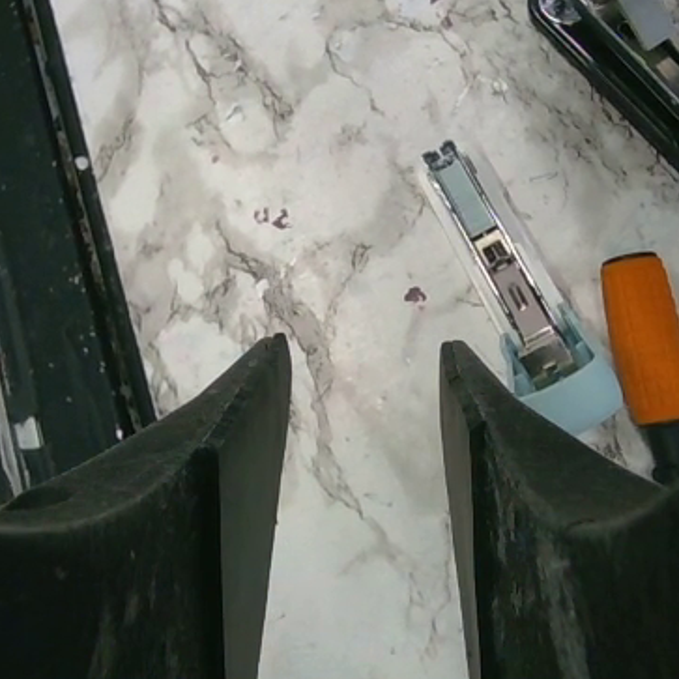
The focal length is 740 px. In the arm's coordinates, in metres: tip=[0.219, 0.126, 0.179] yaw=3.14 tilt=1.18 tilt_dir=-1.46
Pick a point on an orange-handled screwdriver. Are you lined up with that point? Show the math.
Orange-handled screwdriver: pixel (638, 300)
Spot straight below the gripper: (493, 422)
Error right in the picture ~ 0.061 m
Error up in the picture ~ 0.041 m
Picture right, in the arm's axes = (cos(yaw), sin(yaw)) = (cos(3.14), sin(3.14)) = (-1.000, 0.002)
Picture up, in the arm's axes = (-sin(yaw), cos(yaw)) = (-0.002, -1.000)
Move = error right * picture right + error up * picture up = 0.061 * (-1.000, 0.002) + 0.041 * (-0.002, -1.000) = (-0.061, -0.041) m
Target = tip + move = (0.219, 0.126) + (-0.061, -0.041) = (0.158, 0.085) m
Distance to move = sqrt((-0.061)**2 + (-0.041)**2) = 0.073 m
Lined up (within 0.02 m)? 0.073 >= 0.02, so no
